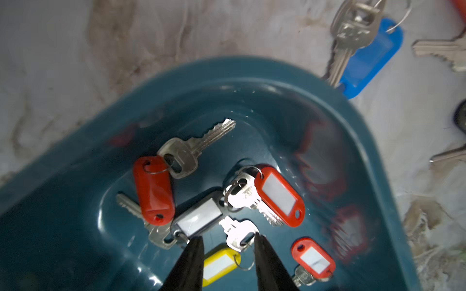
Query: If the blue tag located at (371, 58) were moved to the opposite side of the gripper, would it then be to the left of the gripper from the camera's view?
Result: yes
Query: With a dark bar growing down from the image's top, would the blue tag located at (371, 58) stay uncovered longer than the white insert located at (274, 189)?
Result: no
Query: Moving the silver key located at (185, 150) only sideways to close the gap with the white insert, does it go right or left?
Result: right
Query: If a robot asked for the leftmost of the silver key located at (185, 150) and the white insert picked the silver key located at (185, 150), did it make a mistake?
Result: no
